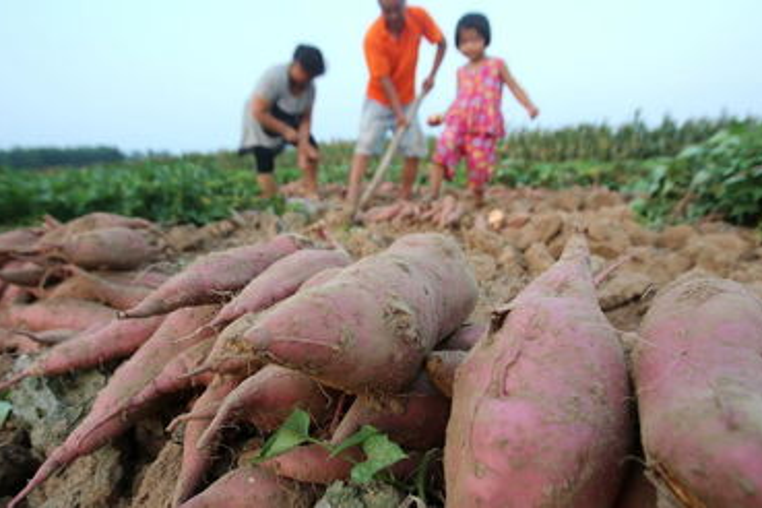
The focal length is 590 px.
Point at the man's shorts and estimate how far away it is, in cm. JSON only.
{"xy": [383, 127], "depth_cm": 355.7}
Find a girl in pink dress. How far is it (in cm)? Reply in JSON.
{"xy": [473, 110], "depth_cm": 324.9}
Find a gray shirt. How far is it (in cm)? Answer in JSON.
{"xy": [279, 100], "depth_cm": 365.9}
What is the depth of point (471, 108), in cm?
324.9
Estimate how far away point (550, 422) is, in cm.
100.4
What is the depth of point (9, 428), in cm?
154.4
